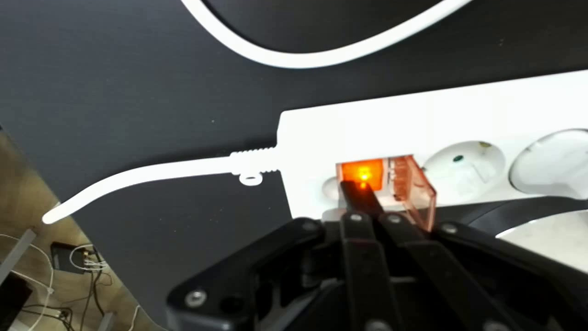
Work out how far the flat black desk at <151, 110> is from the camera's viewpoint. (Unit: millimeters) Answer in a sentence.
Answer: The estimated depth of the flat black desk at <151, 110> from the camera is 185 mm.
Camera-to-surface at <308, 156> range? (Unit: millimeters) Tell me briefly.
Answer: The surface at <308, 156> sits 164 mm from the camera.
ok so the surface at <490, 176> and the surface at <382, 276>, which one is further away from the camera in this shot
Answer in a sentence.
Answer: Depth comparison of the surface at <490, 176> and the surface at <382, 276>: the farther is the surface at <490, 176>.
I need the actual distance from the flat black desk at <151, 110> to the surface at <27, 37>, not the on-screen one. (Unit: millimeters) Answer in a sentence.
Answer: In the real scene, the flat black desk at <151, 110> and the surface at <27, 37> are separated by 62 mm, point to point.
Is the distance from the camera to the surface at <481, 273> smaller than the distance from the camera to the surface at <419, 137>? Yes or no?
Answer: Yes
